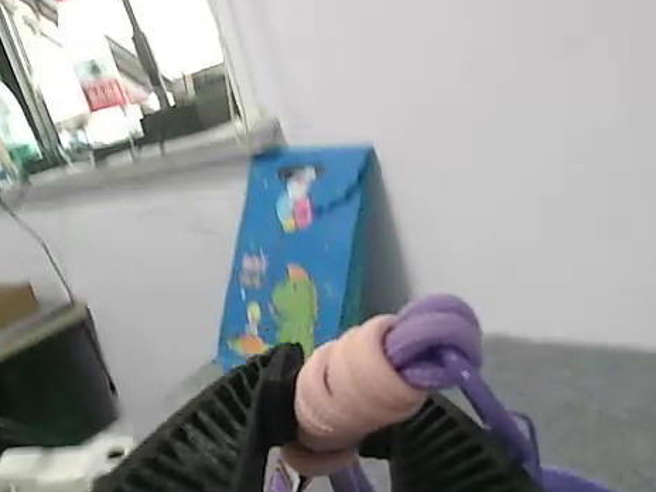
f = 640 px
Report the depth value at the spot at pixel 622,180. I need it in inches. Answer in JSON. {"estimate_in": 20.7}
the spot at pixel 576,277 or the spot at pixel 89,291 nearer to camera
Answer in JSON. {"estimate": "spot at pixel 576,277"}
Figure out whether the spot at pixel 364,115 or the spot at pixel 194,188 is nearer the camera. Answer in JSON. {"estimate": "spot at pixel 364,115"}
For this image, is the spot at pixel 7,224 less than 100 inches away from the camera? Answer in JSON. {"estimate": true}
So how far away from us is the spot at pixel 430,129 in this picture? I need it in inches. Answer in JSON. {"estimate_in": 25.2}
In three-dimensional space, how far apart are the spot at pixel 430,129 and the spot at pixel 622,180? I need it in inches. Answer in JSON. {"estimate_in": 7.7}
